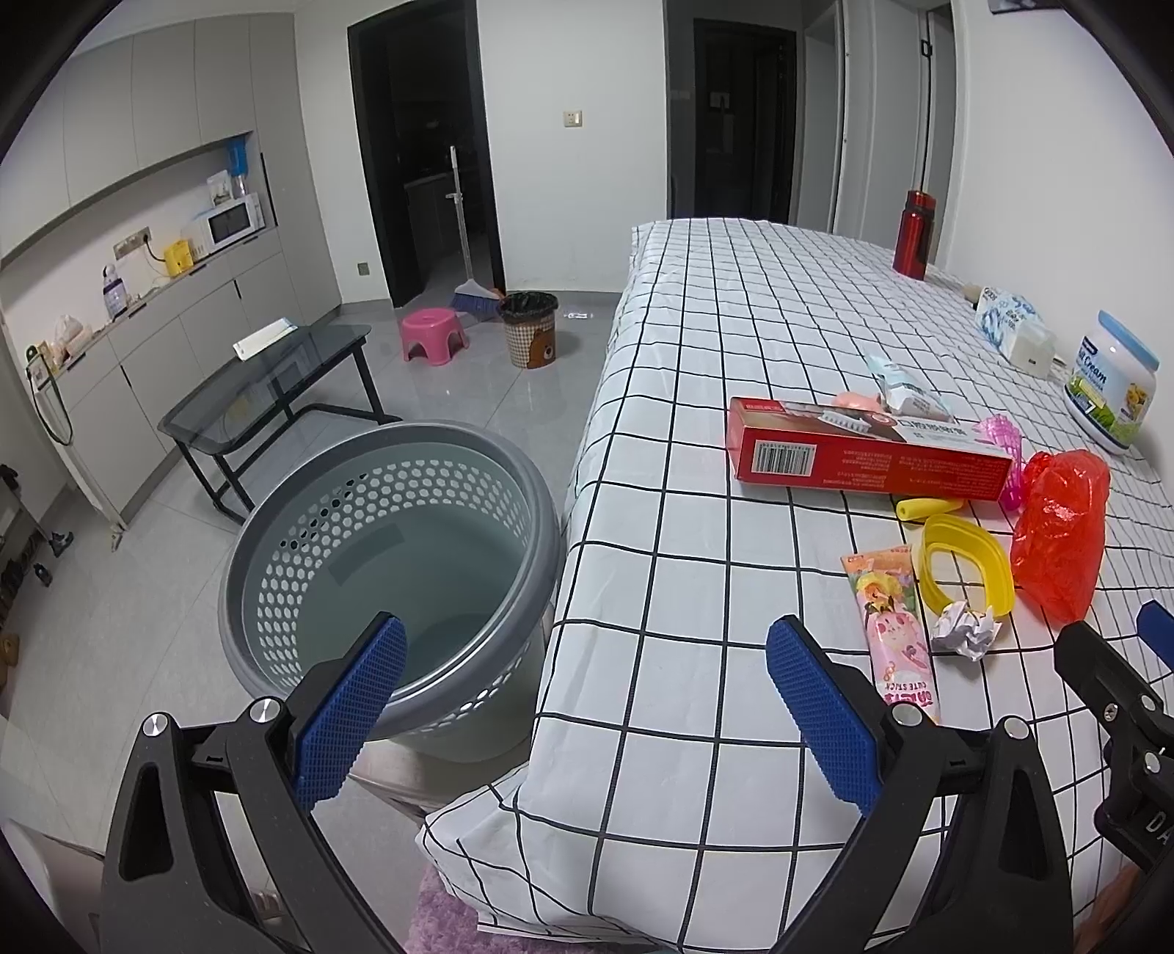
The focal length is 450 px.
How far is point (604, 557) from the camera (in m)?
0.230
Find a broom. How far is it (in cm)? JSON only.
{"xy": [470, 296], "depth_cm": 208.2}
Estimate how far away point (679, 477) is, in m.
0.271
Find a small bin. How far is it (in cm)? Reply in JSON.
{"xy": [527, 312], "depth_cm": 170.0}
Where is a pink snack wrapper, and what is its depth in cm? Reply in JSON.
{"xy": [882, 581], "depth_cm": 18.8}
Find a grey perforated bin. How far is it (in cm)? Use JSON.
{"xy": [434, 525], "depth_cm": 43.1}
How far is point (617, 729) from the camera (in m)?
0.166
